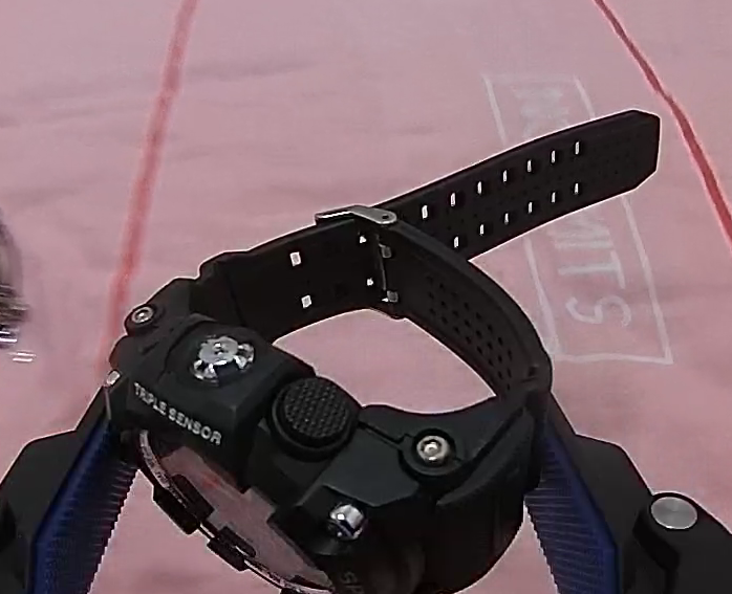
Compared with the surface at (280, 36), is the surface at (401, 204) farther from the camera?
no
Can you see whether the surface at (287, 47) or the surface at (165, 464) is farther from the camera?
surface at (287, 47)
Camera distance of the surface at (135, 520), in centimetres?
19.2
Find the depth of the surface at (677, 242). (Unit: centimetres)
23.3
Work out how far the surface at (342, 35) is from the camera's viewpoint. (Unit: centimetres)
32.6
